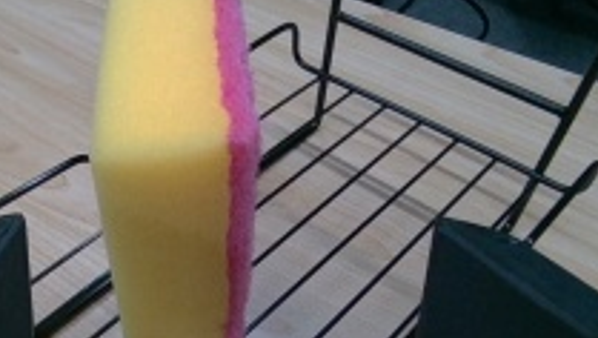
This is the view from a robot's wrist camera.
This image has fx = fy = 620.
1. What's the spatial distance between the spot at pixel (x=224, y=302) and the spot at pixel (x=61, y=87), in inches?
10.3 inches
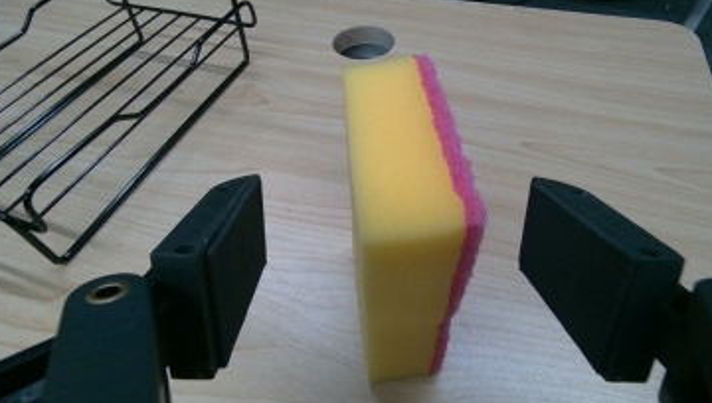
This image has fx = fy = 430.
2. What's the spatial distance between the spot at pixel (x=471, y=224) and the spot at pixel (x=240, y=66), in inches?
11.0 inches
